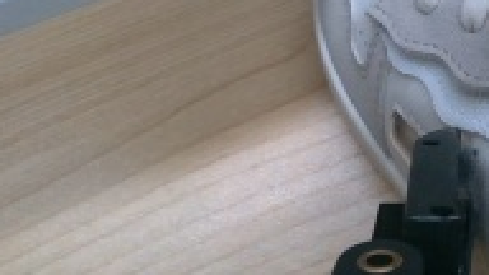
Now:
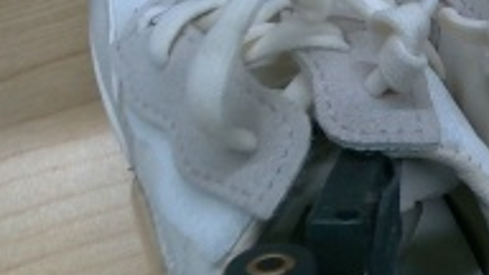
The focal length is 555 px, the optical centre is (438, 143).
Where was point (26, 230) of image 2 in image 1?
[240, 220]
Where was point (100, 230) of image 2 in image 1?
[303, 214]
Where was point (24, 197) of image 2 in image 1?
[233, 192]
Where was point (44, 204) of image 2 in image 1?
[252, 197]
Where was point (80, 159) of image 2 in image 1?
[276, 156]
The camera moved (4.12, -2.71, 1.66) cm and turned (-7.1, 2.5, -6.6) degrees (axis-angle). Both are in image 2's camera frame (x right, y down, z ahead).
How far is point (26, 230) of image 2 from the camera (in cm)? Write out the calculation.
Same point in image 1: (240, 220)
Lens distortion: small
Corrected for the turn = (240, 220) rotated by (7.1, -2.5, 6.6) degrees = (210, 127)
Parallax in x = 210 - 26 = 184 px
Pixels from centre = 210 - 438 = -228 px
Depth = (focal length × move right - pixels from centre × move ahead) / parallax = (555 × 4.12 - (-228) × 1.66) / 184 = (2286.6 - (-378.48)) / 184 = 2665.08 / 184 = 14.5 cm
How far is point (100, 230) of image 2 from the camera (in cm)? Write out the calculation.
Same point in image 1: (303, 214)
Lens distortion: small
Corrected for the turn = (303, 214) rotated by (7.1, -2.5, 6.6) degrees = (275, 128)
Parallax in x = 275 - 100 = 175 px
Pixels from centre = 275 - 438 = -163 px
Depth = (focal length × move right - pixels from centre × move ahead) / parallax = (555 × 4.12 - (-163) × 1.66) / 175 = (2286.6 - (-270.58)) / 175 = 2557.18 / 175 = 14.6 cm
